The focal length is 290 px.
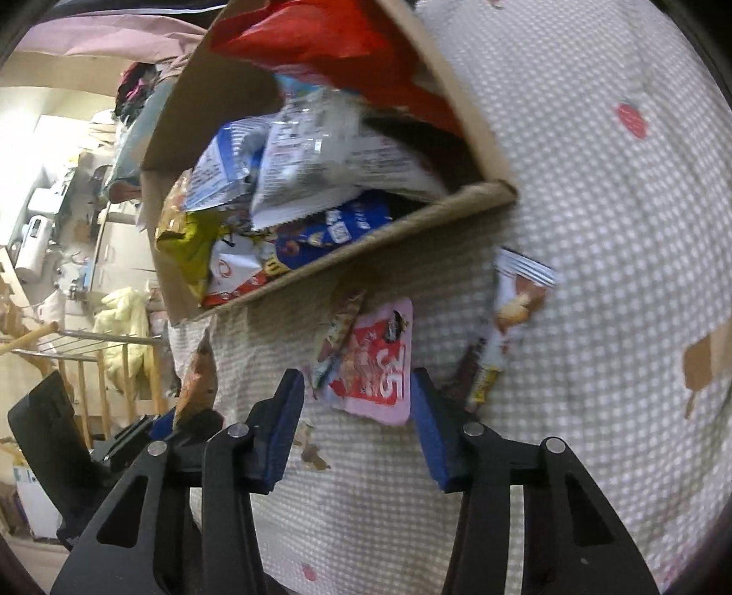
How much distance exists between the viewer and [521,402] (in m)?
0.118

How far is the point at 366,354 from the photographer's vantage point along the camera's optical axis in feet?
0.583

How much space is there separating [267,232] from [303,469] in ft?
0.643

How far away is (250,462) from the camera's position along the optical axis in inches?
2.55

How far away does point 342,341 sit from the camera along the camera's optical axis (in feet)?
0.626

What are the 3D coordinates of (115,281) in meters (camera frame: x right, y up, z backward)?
(-2.130, 0.156, -1.736)

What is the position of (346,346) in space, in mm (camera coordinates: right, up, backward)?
(-13, -32, -188)

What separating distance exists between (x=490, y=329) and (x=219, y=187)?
189 millimetres

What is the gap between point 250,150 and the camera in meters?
0.147

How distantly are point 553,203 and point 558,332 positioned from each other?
0.207 feet

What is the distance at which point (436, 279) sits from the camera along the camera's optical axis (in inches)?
6.07

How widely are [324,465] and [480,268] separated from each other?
182 millimetres

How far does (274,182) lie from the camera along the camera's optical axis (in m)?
0.139

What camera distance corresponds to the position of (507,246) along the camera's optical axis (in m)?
0.131

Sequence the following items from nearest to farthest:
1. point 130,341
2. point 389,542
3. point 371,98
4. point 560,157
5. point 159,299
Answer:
point 371,98, point 560,157, point 389,542, point 130,341, point 159,299

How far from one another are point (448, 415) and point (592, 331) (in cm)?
8.2

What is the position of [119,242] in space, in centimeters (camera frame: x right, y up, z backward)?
(-221.4, 51.4, -182.2)

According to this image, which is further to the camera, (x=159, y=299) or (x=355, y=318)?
(x=159, y=299)

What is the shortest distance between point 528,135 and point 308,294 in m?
0.188

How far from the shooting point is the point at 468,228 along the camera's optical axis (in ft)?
0.475

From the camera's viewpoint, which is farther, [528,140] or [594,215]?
[528,140]

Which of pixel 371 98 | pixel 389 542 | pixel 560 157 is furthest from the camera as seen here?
pixel 389 542

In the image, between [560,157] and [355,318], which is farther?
[355,318]
